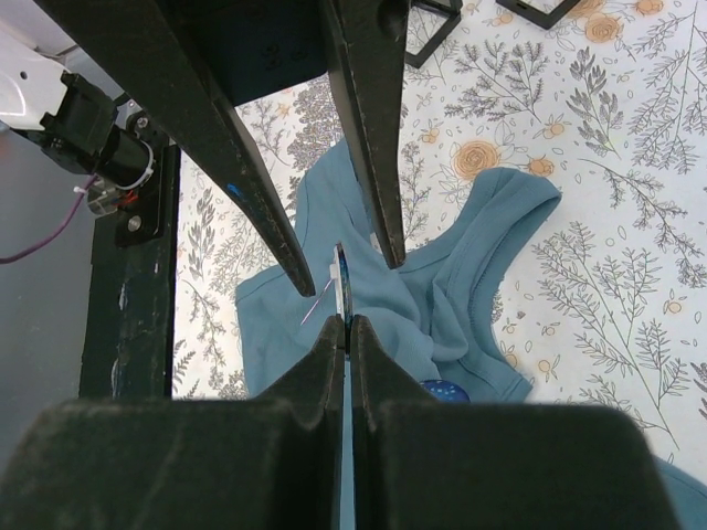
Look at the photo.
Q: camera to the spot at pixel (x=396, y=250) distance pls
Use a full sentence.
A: The range from the camera to the spot at pixel (x=396, y=250) is 146 mm.
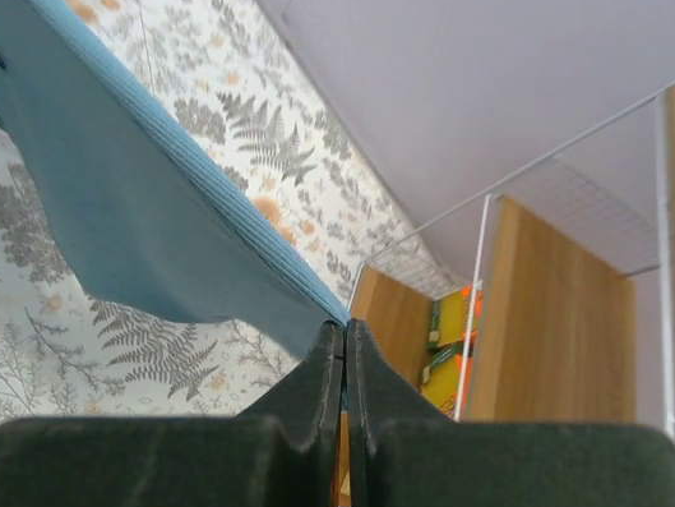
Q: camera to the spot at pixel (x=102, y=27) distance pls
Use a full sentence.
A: The range from the camera to the spot at pixel (x=102, y=27) is 614 mm.
